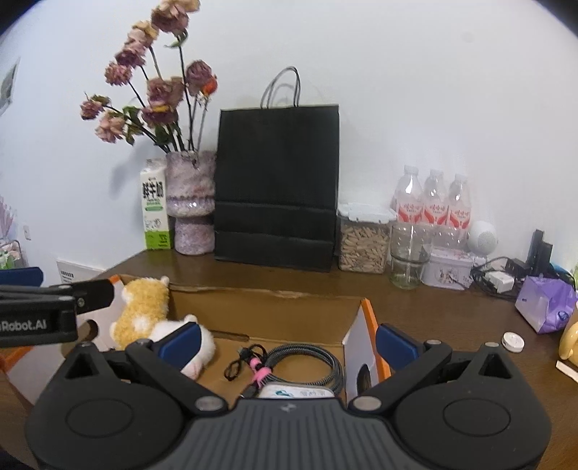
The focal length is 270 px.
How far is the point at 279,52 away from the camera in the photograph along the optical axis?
0.50 meters

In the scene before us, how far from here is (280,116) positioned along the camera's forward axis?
0.47 metres

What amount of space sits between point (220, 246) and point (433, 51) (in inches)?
27.20

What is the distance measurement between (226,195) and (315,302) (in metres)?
0.34

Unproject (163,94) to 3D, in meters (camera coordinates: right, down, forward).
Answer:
(-0.239, -0.312, 0.392)

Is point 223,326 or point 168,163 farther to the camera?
point 168,163

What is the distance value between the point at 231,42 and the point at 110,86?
46.2cm

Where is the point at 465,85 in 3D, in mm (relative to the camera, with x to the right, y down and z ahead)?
(413, -414, 429)

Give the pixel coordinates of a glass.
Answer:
(406, 253)

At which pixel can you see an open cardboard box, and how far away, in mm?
(275,307), 309 mm

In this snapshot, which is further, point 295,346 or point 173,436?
point 295,346

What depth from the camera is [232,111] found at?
485 millimetres

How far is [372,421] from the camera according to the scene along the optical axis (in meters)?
0.05

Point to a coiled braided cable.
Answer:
(307, 358)

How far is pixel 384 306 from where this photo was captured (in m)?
0.42

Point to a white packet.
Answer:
(293, 392)

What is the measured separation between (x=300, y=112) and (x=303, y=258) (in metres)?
0.29

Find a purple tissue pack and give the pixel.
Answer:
[546, 304]

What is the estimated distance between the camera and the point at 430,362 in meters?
0.07

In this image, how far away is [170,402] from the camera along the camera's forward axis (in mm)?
52

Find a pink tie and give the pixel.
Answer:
(261, 376)

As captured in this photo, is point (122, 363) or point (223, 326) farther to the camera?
point (223, 326)

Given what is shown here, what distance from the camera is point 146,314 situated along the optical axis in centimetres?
26.1
